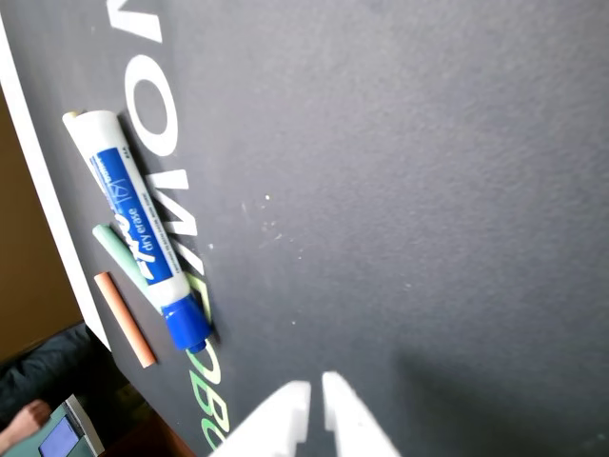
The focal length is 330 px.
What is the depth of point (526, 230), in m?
0.063
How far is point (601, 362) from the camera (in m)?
0.061
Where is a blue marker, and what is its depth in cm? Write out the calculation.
Pixel: (96, 132)
Edges: (86, 112), (202, 348)
Span in the image = sqrt((202 - 86)**2 + (348 - 112)**2) = 263 px
Real span ~ 12.1 cm
Distance = focal length * real span / span in the image = 330 * 12.1 / 263 = 15.2 cm
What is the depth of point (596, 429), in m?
0.066
